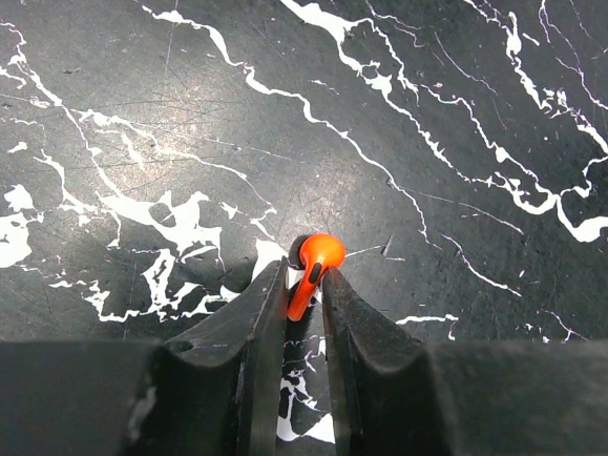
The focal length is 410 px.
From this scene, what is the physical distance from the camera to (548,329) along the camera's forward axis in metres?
0.201

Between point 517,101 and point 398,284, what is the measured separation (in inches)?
4.33

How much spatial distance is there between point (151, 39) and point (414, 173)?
0.113 metres

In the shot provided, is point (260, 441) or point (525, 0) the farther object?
point (525, 0)

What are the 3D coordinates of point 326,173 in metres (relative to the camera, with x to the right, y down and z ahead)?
(0.009, -0.021, 0.160)

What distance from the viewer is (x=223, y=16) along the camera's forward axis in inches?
5.81

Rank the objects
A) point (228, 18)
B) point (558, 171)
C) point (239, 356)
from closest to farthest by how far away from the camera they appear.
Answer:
point (239, 356)
point (228, 18)
point (558, 171)

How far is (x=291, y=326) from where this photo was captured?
0.505 feet

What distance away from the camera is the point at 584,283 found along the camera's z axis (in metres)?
0.211

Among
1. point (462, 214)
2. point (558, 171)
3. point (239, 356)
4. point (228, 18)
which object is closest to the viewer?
point (239, 356)

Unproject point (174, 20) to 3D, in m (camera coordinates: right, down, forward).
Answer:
(-0.045, -0.072, 0.142)

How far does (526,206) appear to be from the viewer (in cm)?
19.7

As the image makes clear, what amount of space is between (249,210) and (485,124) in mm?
120

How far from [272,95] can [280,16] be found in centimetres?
3.1

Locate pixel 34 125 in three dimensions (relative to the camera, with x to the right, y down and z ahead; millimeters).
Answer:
(-83, -32, 126)

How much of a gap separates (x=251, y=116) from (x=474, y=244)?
0.371 feet

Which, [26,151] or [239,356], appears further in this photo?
[26,151]

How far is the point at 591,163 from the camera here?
21.5cm

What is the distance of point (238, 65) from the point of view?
149 mm

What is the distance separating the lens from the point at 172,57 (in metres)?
0.141

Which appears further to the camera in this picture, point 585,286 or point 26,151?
point 585,286

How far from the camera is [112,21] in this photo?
135 millimetres

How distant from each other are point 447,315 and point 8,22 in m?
0.191
